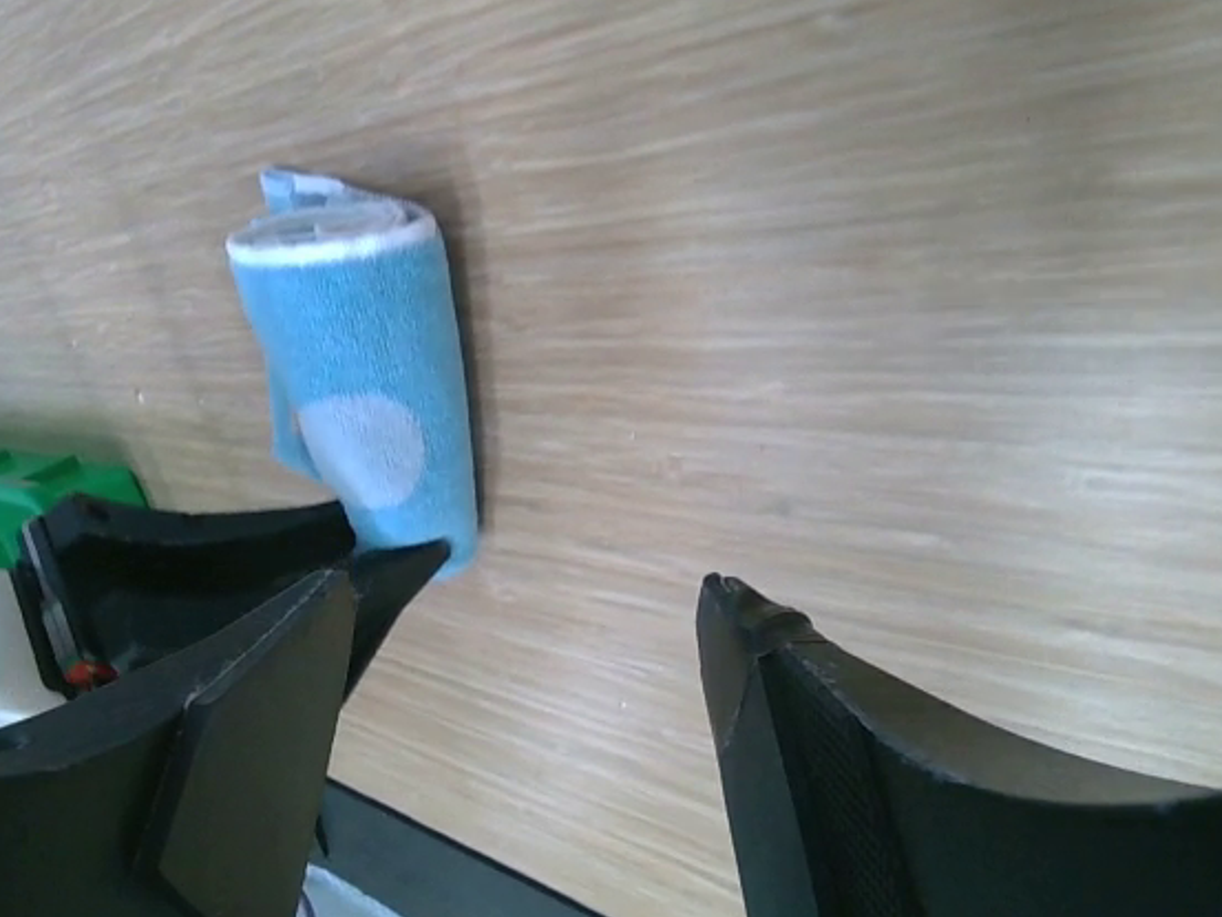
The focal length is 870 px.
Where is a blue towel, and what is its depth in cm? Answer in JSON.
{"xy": [341, 270], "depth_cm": 24.5}
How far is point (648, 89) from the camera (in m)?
0.219
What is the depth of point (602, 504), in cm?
29.8
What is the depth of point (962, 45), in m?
0.174
